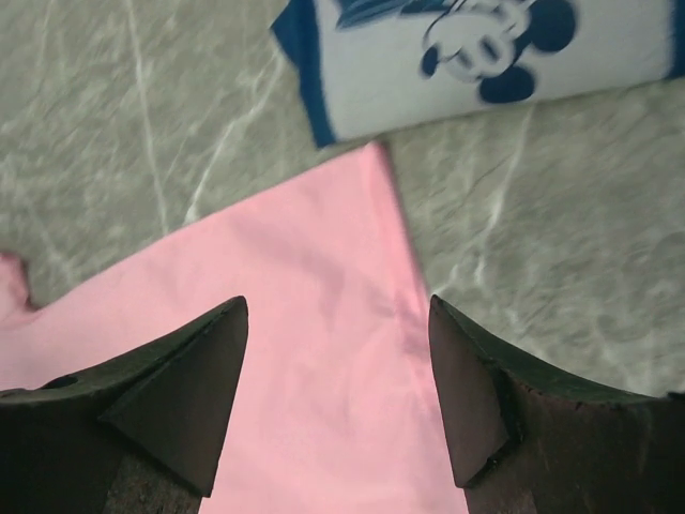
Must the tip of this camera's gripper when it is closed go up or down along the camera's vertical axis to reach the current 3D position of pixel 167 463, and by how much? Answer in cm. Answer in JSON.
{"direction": "down", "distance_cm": 2.4}

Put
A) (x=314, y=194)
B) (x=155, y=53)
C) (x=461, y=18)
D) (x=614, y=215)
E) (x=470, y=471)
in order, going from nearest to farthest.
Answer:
(x=470, y=471)
(x=461, y=18)
(x=614, y=215)
(x=314, y=194)
(x=155, y=53)

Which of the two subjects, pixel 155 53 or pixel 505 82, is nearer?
pixel 505 82

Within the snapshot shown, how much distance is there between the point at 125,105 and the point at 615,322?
38.0cm

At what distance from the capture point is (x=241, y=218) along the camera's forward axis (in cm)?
31.3

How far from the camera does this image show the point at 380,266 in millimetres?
285

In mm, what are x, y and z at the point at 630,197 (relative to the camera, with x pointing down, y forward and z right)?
(-33, 237, 159)

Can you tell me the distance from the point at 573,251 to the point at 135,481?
0.248m

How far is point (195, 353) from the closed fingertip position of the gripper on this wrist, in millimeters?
58

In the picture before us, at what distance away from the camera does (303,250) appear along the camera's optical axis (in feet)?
0.988

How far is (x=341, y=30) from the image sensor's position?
0.795 ft

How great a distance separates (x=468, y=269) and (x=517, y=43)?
5.11 inches

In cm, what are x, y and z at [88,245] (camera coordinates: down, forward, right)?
(-0.8, 36.1, -22.7)

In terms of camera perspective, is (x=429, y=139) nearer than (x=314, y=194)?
Yes

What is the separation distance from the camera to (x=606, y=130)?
9.29 inches

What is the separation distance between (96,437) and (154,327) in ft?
1.036

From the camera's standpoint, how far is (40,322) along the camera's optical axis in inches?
15.39

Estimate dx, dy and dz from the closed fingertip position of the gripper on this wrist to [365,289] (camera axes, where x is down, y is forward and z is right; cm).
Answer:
(0.5, 14.1, 1.5)

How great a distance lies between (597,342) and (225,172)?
0.898 ft

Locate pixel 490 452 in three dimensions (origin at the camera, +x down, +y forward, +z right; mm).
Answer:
(38, 81, 27)

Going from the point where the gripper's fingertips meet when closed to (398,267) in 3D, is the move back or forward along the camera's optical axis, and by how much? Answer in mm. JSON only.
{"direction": "forward", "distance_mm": 132}

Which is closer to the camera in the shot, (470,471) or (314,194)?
(470,471)

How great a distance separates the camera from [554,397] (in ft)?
0.205

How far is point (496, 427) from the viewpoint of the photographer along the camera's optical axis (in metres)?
0.078

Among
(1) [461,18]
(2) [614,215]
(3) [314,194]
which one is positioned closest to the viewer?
(1) [461,18]

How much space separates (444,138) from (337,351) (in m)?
0.162

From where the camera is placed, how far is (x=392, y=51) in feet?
0.759
